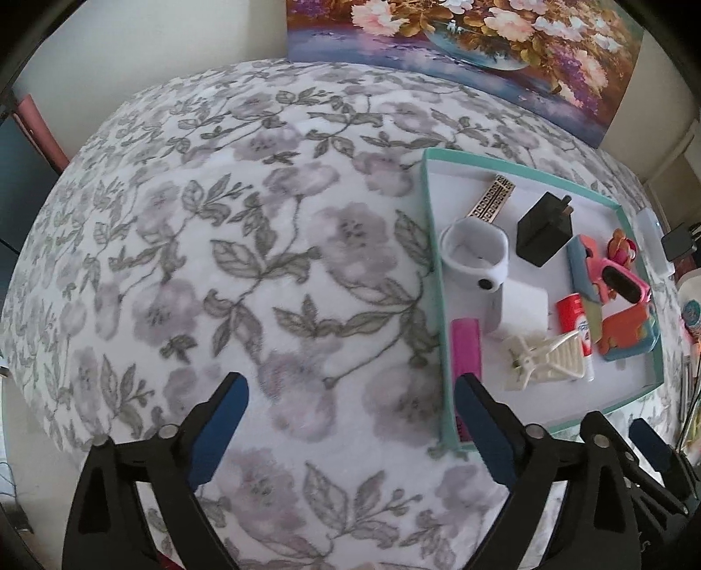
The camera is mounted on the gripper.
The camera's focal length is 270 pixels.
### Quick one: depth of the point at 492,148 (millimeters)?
248 mm

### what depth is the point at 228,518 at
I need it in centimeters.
13.3 cm

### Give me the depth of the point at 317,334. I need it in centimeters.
18.1 cm

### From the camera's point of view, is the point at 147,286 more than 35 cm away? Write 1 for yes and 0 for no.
0

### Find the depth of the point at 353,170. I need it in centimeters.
22.9 cm

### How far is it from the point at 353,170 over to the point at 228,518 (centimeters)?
30.9 cm

